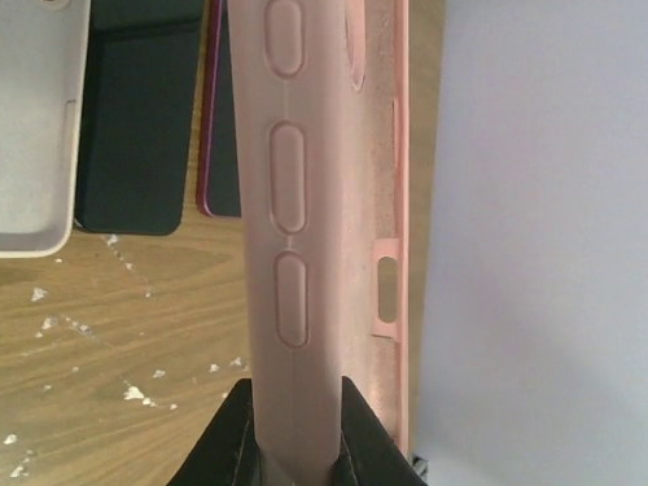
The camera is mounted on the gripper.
**Question:** Report the depth value at the surface at <61, 325>. Use cm. A rough figure will do. Spell it out.
**Answer:** twenty-three centimetres

**Question:** camera distance: the surface at <175, 143> less than the surface at <23, 215>? True or false?
**Answer:** false

**Question:** Any idea how far the surface at <175, 143> is from the surface at <332, 237> (cm)? A rough figure will do. Spell it out.
**Answer:** twenty-four centimetres

**Question:** How much is the distance from the surface at <55, 233> to the surface at <287, 423> (cm)? A rough figure will do. Spell it out.
**Answer:** nineteen centimetres

**Question:** Compute the depth difference, the surface at <55, 233> minus the surface at <287, 423>. Use cm. A rough figure will do. Spell it out.
**Answer:** fifteen centimetres

**Question:** How far apart, point to point, are the surface at <23, 215> and the surface at <61, 325> (cm)? A rough figure will do. Spell it out.
**Answer:** six centimetres

